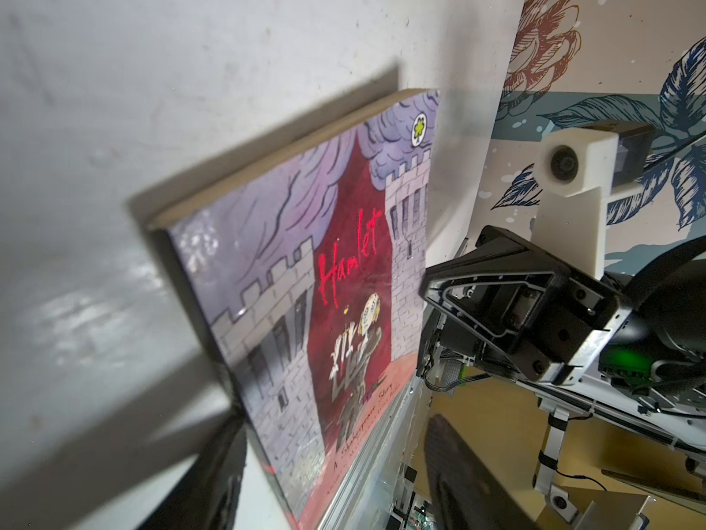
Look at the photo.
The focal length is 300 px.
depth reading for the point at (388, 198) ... 0.134 m
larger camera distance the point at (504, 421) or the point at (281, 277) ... The point at (504, 421)
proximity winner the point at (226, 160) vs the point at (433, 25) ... The point at (226, 160)
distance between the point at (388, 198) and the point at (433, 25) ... 0.101 m
